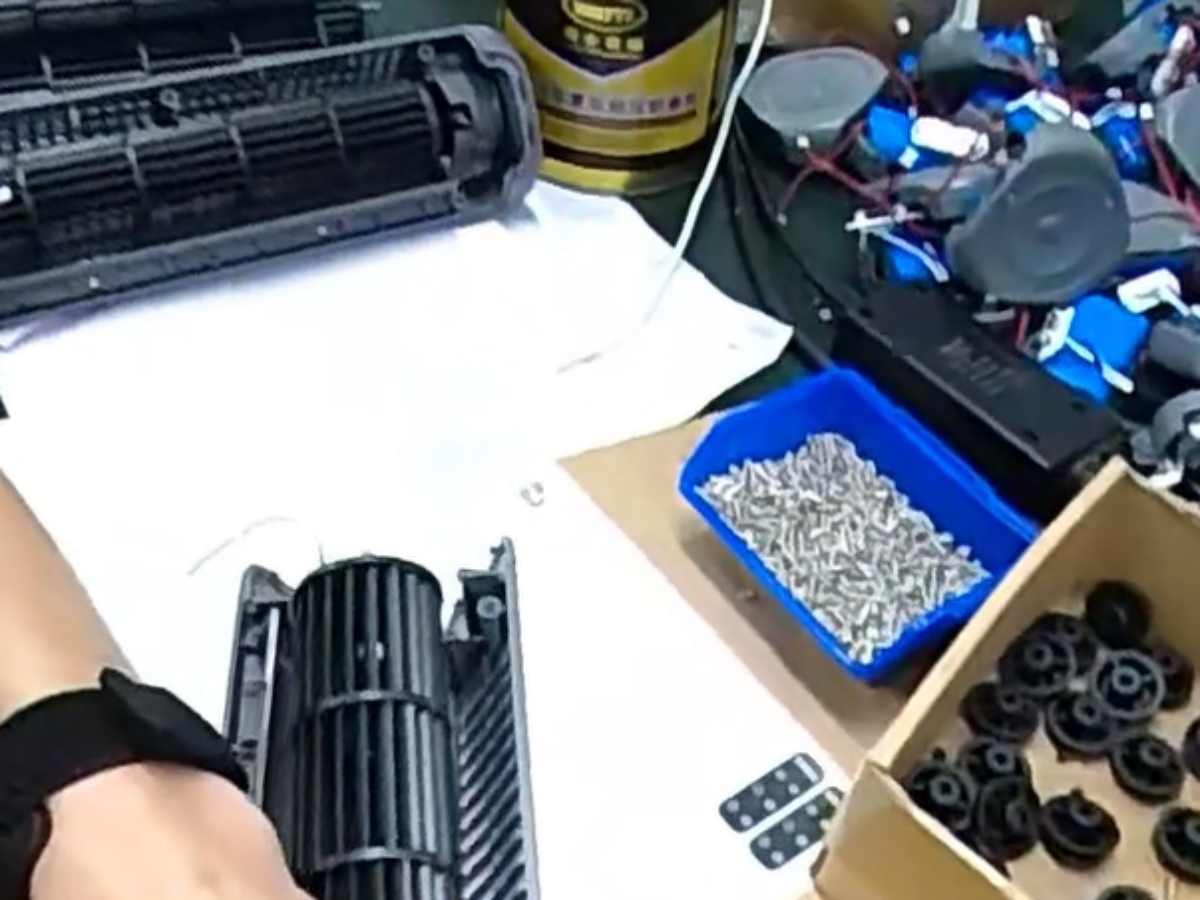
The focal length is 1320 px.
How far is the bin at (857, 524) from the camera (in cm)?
47.6
